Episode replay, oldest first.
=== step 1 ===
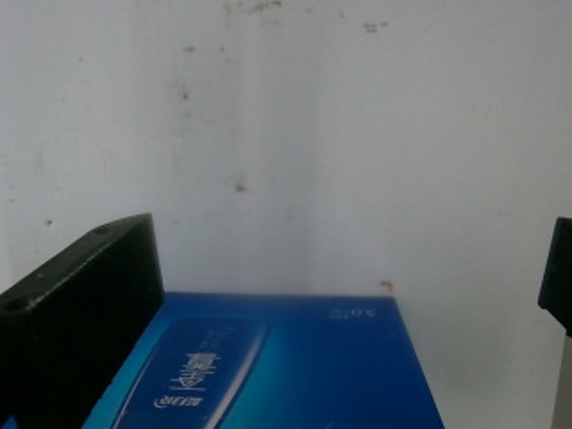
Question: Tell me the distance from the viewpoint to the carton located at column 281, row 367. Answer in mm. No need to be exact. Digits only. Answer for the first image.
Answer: 216

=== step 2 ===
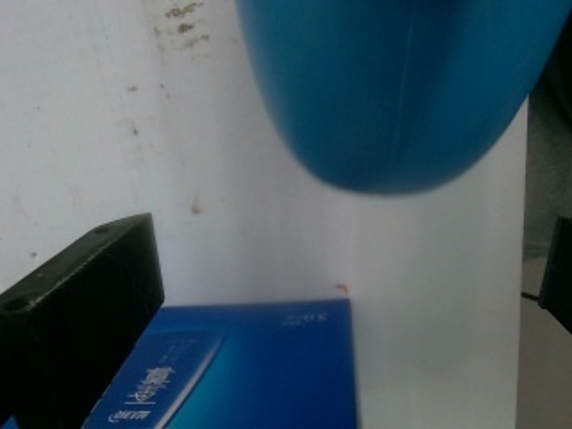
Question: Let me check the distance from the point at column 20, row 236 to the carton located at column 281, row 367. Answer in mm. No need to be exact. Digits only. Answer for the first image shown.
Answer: 241

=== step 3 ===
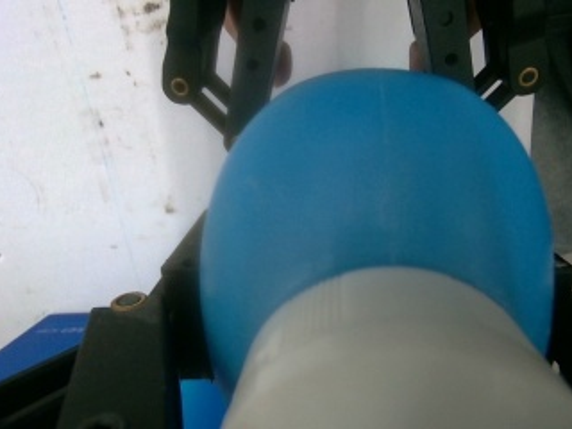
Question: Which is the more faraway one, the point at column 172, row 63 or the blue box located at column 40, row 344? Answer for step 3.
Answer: blue box located at column 40, row 344

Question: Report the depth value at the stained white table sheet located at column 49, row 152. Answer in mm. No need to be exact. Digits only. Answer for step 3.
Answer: 293

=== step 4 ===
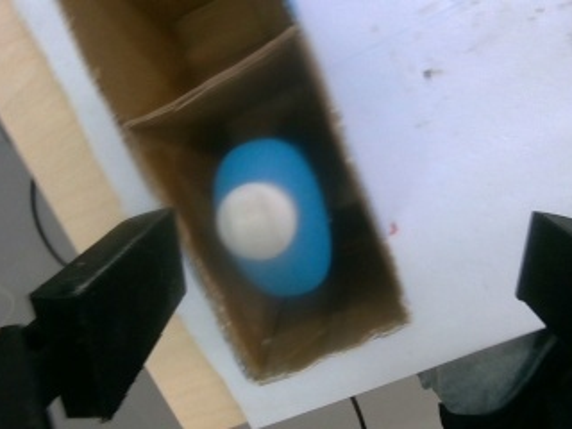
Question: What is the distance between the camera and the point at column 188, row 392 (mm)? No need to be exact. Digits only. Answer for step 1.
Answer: 198

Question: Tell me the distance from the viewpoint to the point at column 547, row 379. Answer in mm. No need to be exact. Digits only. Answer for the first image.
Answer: 309

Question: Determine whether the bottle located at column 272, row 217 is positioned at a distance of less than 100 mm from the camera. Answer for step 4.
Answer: No

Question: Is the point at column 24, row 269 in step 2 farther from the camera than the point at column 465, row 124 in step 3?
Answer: Yes

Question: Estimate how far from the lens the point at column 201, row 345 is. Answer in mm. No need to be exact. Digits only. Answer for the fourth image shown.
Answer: 402

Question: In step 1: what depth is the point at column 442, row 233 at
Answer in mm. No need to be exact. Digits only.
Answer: 288

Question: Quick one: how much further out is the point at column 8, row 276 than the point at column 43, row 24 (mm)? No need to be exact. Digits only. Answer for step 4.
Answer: 845

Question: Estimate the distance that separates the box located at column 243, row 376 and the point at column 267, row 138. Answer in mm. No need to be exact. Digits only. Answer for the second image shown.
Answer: 168

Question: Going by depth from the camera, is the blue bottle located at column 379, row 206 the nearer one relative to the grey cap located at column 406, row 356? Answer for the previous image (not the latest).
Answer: No

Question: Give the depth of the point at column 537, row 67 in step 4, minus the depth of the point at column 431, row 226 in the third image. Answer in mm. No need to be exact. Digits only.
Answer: 230

